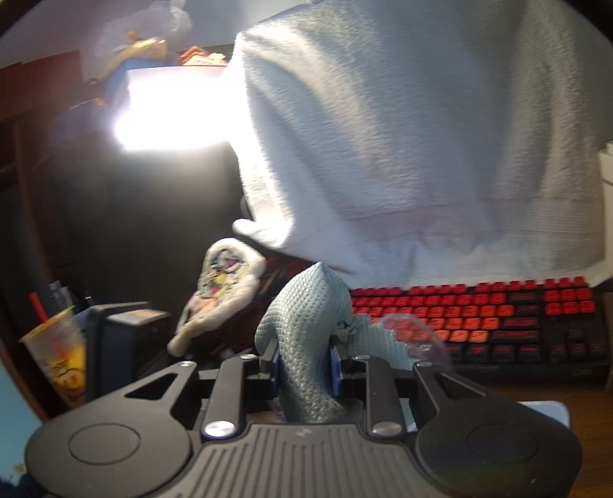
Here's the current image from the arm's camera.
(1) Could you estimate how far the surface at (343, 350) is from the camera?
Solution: Its depth is about 10.4 centimetres.
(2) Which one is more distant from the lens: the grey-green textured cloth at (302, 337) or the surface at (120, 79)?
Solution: The more distant is the surface at (120, 79).
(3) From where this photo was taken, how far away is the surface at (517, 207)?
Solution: Somewhere near 24.6 centimetres.
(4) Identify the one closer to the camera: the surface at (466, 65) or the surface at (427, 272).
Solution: Looks like the surface at (466, 65).
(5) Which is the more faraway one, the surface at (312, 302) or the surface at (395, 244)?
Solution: The surface at (395, 244) is farther.
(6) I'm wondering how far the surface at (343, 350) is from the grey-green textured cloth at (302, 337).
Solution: 1.8 centimetres
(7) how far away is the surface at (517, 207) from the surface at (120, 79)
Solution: Around 64.7 centimetres.
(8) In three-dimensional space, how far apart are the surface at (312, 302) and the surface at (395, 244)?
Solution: That's roughly 27.8 centimetres.
